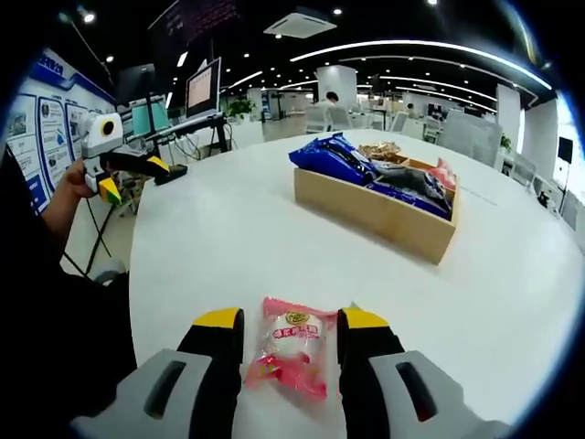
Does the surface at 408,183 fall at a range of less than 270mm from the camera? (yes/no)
Yes.
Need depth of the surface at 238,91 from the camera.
Relative to the camera, the surface at 238,91 sits at a depth of 443.4cm.
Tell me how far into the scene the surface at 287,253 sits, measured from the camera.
The surface at 287,253 has a depth from the camera of 18.1cm.
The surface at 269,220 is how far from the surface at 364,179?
Between the surface at 364,179 and the surface at 269,220, the distance is 12.3cm.
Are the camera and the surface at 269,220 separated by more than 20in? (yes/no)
No.
